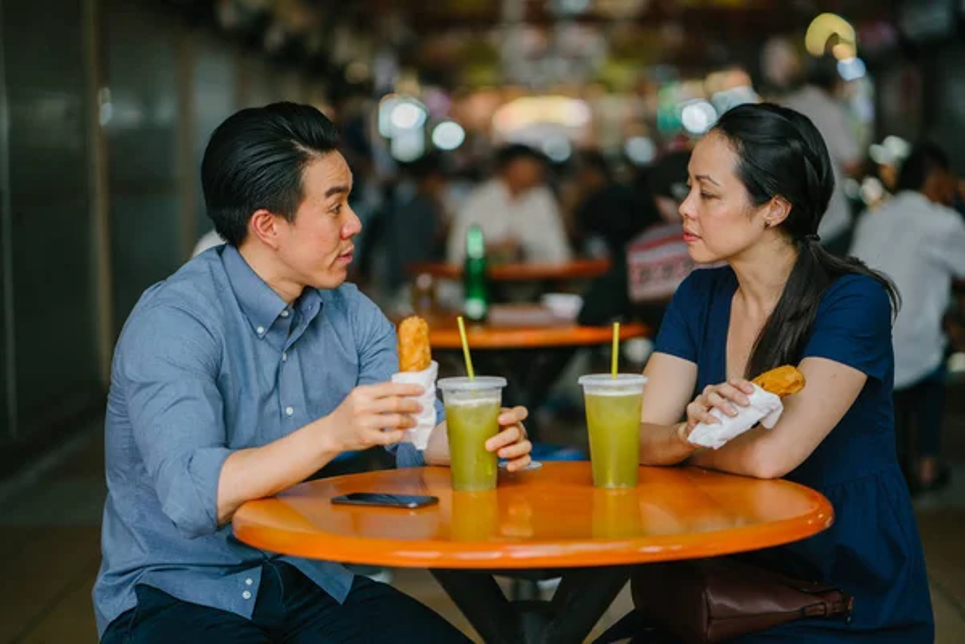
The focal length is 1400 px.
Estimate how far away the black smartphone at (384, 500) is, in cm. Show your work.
Edge pixels: (333, 497), (437, 502)
Real span across the view ≈ 16.4 cm
Apparent span = √((437 − 333)² + (502 − 497)²) = 104 px
Distance = focal length × real span ÷ apparent span = 1400 × 16.4 ÷ 104 = 220.8 cm
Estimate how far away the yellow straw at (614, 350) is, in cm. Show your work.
Edge pixels: (615, 320), (614, 379)
Real span across the view ≈ 9.8 cm
Apparent span = √((615 − 614)² + (379 − 320)²) = 59 px
Distance = focal length × real span ÷ apparent span = 1400 × 9.8 ÷ 59 = 232.5 cm
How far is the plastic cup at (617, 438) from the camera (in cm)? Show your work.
Edge pixels: (609, 374), (609, 488)
Real span across the view ≈ 18.6 cm
Apparent span = 488 − 374 = 114 px
Distance = focal length × real span ÷ apparent span = 1400 × 18.6 ÷ 114 = 228.4 cm
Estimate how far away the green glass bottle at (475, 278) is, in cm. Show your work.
Edge pixels: (476, 224), (475, 321)
Real span across the view ≈ 38.1 cm
Apparent span = √((476 − 475)² + (321 − 224)²) = 97 px
Distance = focal length × real span ÷ apparent span = 1400 × 38.1 ÷ 97 = 549.9 cm
